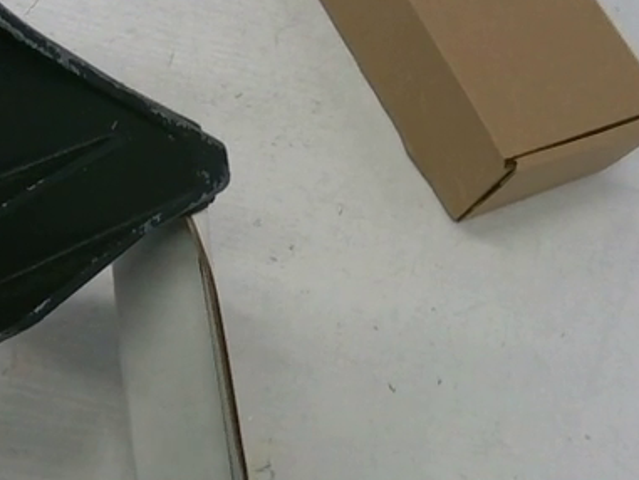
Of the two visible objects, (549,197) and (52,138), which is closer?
(52,138)

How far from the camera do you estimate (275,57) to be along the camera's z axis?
1.036 feet

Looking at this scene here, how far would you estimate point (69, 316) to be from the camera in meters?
0.242

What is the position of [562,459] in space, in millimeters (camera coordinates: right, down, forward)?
(98, 89, 273)

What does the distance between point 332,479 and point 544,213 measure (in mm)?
161

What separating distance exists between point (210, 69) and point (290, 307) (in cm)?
11.8

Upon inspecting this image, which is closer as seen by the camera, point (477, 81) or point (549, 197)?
point (477, 81)

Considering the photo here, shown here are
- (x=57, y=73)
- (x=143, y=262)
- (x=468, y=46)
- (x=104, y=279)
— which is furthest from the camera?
(x=468, y=46)

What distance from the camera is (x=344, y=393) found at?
0.260 metres

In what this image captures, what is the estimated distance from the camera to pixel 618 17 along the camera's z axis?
387mm

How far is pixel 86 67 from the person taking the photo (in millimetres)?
127

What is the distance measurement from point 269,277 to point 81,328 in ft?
0.253

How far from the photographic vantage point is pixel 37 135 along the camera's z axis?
124 mm

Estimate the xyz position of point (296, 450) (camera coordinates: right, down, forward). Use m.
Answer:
(-0.009, 0.079, 0.246)

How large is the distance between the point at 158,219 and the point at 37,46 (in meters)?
0.048

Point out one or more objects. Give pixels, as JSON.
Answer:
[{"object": "paper box", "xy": [171, 395]}]

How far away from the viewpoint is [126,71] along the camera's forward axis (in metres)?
0.291

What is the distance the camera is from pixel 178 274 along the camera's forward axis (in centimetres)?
17.8
